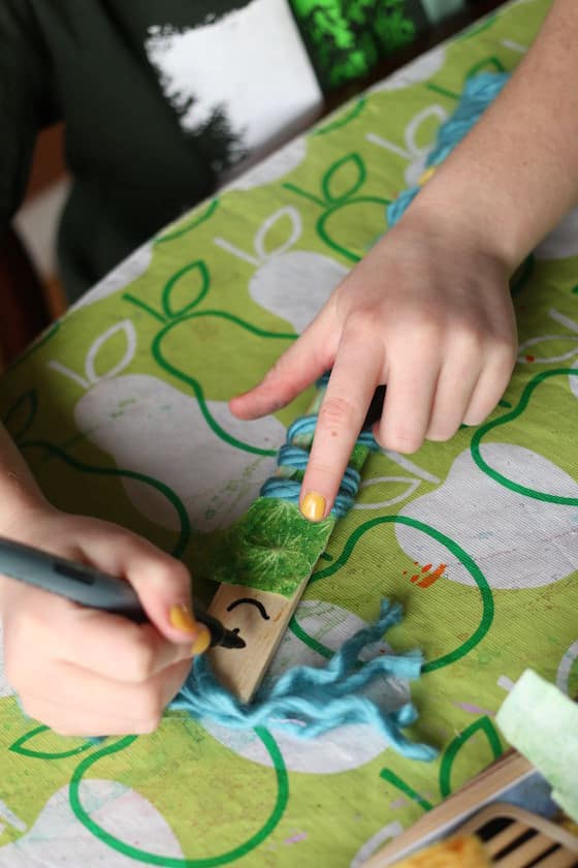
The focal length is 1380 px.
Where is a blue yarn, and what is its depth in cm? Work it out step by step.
Location: (317, 693)
Opposite edges: (170, 706), (418, 677)
Apparent span = √((418 - 170)² + (706 - 677)²) = 250 px
Actual span ≈ 9.3 cm
Depth = focal length · actual span / apparent span = 1380 · 9.3 / 250 = 51.3 cm
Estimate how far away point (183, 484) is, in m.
0.600
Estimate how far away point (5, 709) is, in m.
0.538
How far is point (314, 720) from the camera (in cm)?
51.2
